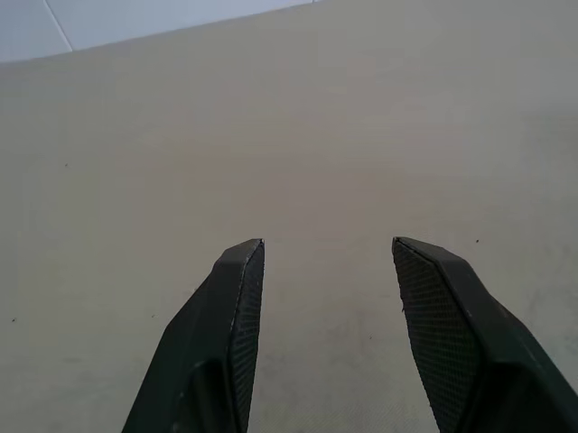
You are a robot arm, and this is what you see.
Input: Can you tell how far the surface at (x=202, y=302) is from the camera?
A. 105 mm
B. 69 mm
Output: B
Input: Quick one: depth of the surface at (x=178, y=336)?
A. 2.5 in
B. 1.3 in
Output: A
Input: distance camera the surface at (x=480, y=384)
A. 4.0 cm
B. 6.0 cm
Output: B
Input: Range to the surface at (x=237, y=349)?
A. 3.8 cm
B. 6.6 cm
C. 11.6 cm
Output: B
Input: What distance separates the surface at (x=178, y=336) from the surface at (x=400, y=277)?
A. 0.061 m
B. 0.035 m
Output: A
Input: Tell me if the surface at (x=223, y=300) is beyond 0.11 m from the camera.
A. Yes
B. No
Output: B
